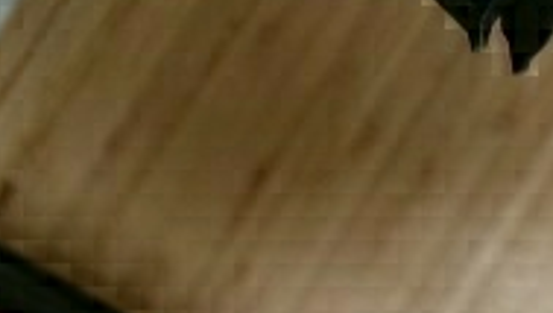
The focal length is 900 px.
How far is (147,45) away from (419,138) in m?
0.122

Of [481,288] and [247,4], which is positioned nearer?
[481,288]

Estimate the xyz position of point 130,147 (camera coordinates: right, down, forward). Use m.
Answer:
(-0.061, -0.004, 0.384)

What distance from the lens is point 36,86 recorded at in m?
0.394

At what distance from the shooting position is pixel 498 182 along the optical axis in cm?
36.2

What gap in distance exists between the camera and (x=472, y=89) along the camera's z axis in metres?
0.370

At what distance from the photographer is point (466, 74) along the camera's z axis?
371 mm

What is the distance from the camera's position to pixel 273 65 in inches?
15.06

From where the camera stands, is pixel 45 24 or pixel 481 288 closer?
pixel 481 288

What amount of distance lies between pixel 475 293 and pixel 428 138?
6.6cm

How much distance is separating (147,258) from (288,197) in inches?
2.50

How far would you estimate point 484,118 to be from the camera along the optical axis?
367 mm

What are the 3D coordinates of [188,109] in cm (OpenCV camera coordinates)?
(-3.7, -2.0, 38.4)

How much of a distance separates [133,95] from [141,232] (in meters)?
0.059

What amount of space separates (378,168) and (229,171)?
0.204ft

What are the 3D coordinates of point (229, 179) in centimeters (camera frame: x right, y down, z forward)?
(-1.9, 1.0, 37.7)

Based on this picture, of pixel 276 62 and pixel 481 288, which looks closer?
pixel 481 288

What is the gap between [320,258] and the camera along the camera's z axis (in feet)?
1.201

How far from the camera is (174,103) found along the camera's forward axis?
38.5cm

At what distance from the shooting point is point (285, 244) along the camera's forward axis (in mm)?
369

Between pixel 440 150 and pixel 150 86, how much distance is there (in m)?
0.125
